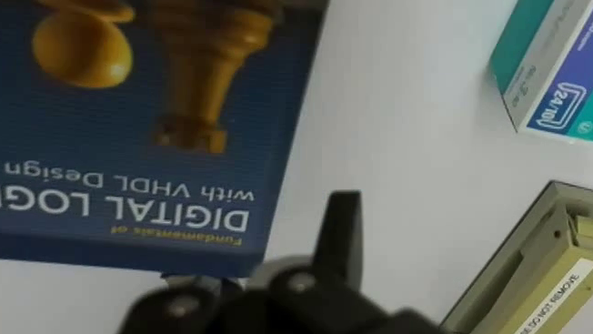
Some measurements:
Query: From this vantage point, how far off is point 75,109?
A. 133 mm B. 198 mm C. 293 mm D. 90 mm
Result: C. 293 mm
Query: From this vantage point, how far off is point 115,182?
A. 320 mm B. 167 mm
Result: A. 320 mm
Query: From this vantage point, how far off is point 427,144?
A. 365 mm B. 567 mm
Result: A. 365 mm
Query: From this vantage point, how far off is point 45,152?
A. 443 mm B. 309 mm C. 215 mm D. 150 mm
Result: B. 309 mm
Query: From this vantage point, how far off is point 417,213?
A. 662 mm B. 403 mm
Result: B. 403 mm
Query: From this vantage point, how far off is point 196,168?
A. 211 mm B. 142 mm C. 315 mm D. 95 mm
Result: C. 315 mm
